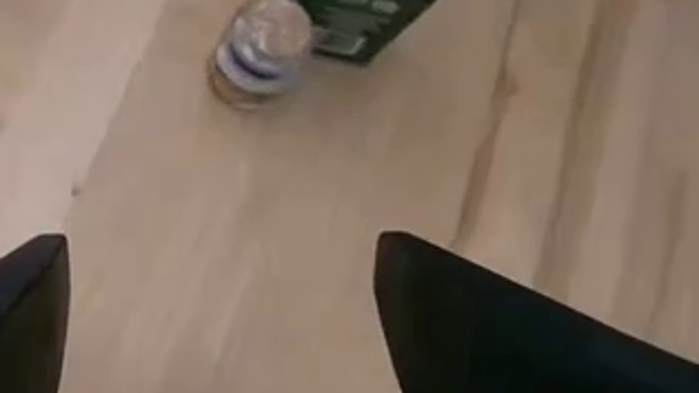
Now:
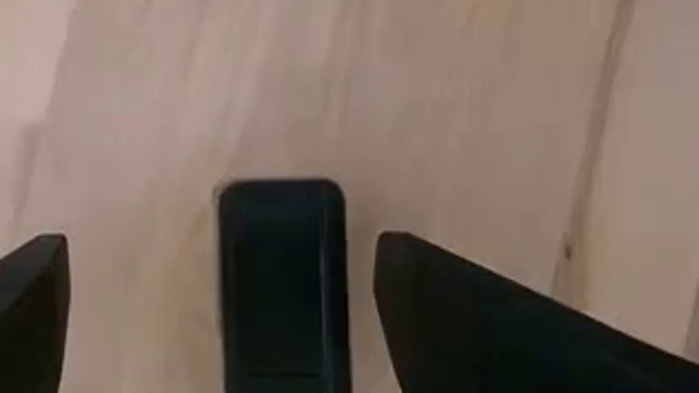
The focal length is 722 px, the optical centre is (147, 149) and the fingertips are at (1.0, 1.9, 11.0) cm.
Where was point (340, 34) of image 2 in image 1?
[230, 344]
